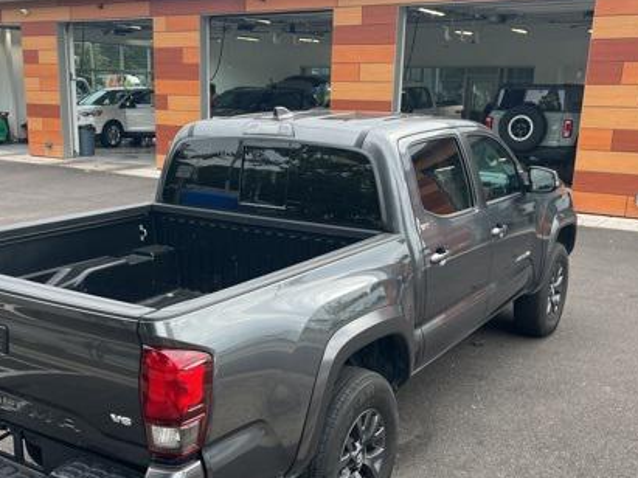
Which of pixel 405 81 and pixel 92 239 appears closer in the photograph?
pixel 92 239

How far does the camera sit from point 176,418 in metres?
2.37

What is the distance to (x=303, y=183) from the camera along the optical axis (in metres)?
4.16

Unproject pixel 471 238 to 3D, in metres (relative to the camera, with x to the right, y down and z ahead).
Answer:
(0.87, 0.00, 4.39)

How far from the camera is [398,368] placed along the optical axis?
12.4ft

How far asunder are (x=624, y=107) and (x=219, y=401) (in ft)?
34.8

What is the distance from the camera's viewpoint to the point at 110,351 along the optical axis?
7.95 feet

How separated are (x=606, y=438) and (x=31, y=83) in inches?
676

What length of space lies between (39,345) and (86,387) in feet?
0.76

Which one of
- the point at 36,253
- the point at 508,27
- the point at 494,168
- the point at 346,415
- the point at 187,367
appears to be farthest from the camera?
the point at 508,27

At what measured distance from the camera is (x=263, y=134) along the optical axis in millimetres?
4294

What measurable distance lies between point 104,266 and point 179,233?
59cm

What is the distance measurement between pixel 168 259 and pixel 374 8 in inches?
399

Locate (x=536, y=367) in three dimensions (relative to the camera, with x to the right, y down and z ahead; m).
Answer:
(1.56, 0.92, 5.48)

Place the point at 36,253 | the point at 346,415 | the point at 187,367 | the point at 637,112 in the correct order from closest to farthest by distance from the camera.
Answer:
1. the point at 187,367
2. the point at 346,415
3. the point at 36,253
4. the point at 637,112

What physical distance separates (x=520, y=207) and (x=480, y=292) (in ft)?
2.88

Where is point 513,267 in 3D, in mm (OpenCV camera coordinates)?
(1293, 195, 5119)

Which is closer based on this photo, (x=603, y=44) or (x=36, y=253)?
(x=36, y=253)

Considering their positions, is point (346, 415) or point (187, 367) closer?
point (187, 367)

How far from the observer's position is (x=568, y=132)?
14348mm

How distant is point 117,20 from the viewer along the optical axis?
666 inches

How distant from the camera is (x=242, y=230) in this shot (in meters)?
4.19

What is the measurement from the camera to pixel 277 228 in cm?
408
